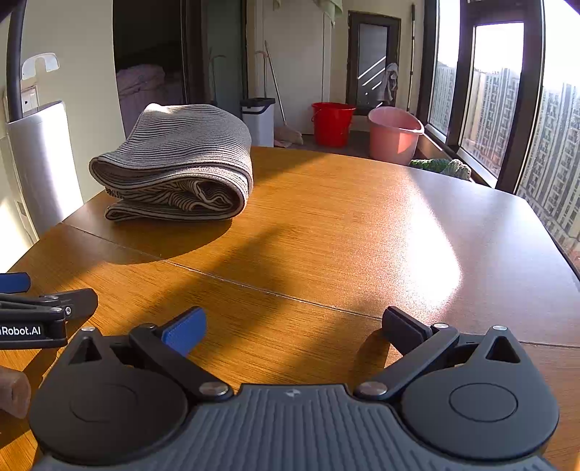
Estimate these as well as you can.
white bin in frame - true
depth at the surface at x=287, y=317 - 0.16 m
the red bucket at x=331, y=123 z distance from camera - 1.90 m
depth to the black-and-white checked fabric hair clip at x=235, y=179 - not in view
